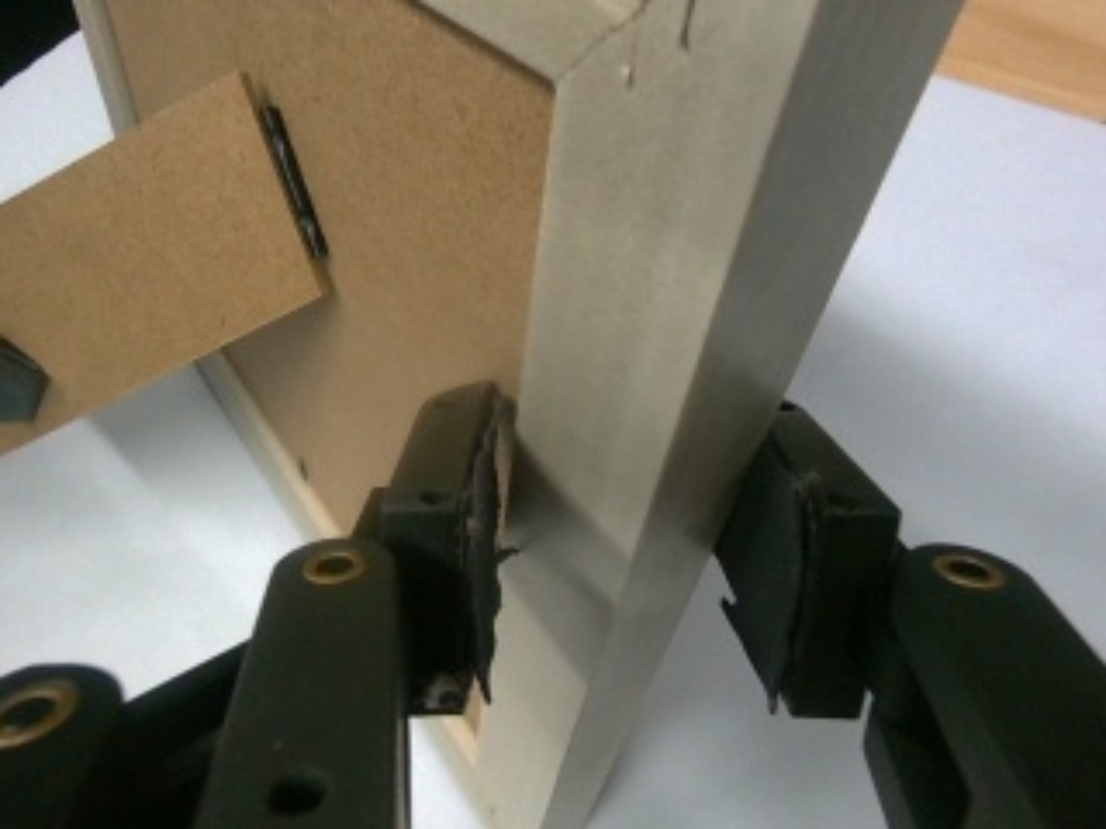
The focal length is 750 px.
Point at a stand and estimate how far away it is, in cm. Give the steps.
Location: (126, 243)
Endpoints: (18, 194), (120, 394)
Size in pixels = √((120 - 18)² + (394 - 194)²) = 225 px
Actual size ≈ 5.3 cm
Depth = focal length × actual size / size in pixels = 750 × 5.3 / 225 = 17.7 cm
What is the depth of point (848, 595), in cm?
7.3
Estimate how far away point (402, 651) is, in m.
0.061
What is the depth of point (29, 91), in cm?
46.2
